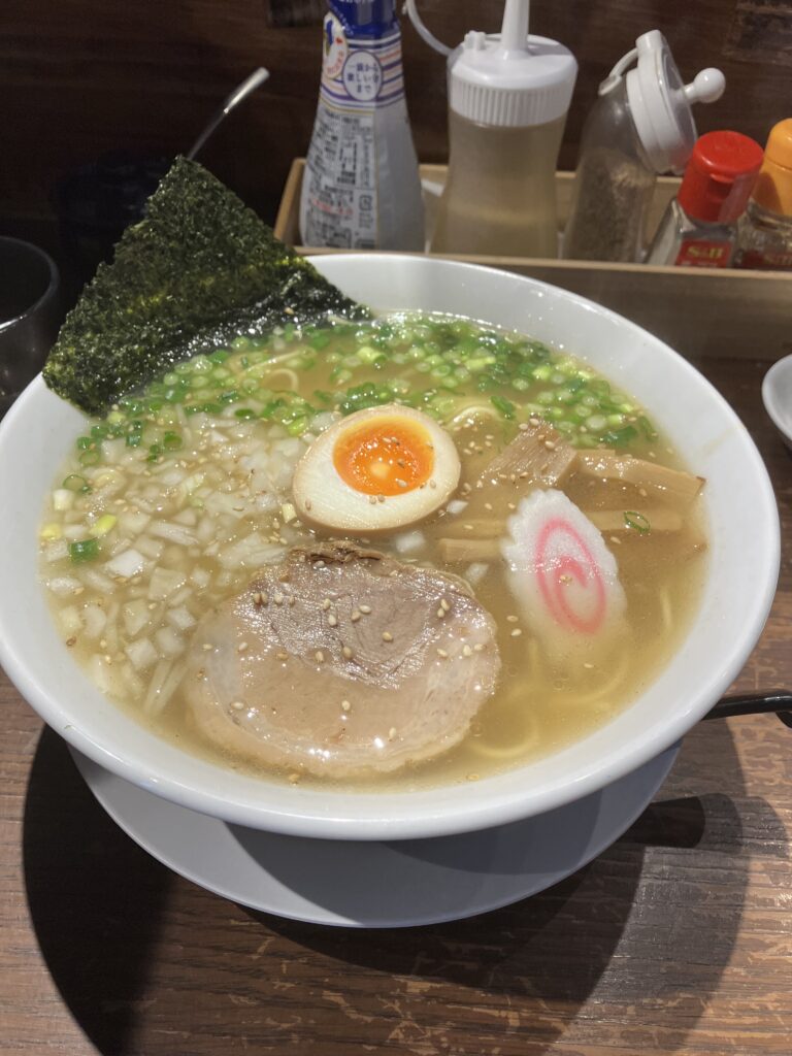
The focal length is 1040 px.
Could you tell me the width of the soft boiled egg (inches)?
1.6 inches

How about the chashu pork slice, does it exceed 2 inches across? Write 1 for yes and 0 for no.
1

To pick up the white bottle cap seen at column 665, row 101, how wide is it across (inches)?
1.8 inches

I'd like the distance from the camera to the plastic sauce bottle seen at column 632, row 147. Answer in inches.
16.3 inches

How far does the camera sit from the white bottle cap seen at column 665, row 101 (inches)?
15.4 inches

